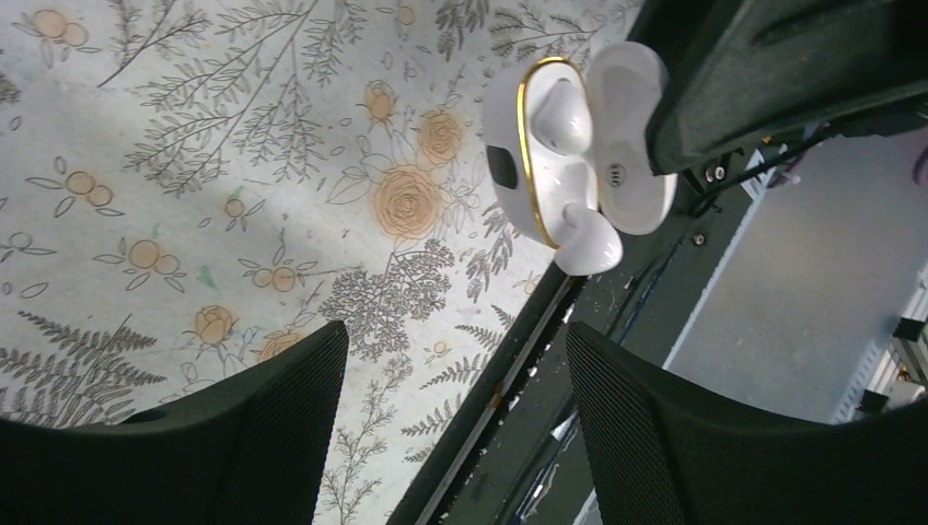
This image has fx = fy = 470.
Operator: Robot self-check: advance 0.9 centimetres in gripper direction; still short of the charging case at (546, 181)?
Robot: Yes.
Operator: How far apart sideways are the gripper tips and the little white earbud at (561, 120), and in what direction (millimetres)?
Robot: Right by 26 millimetres.
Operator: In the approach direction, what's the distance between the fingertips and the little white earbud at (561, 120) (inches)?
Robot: About 0.9 inches.
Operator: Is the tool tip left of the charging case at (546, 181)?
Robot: Yes.
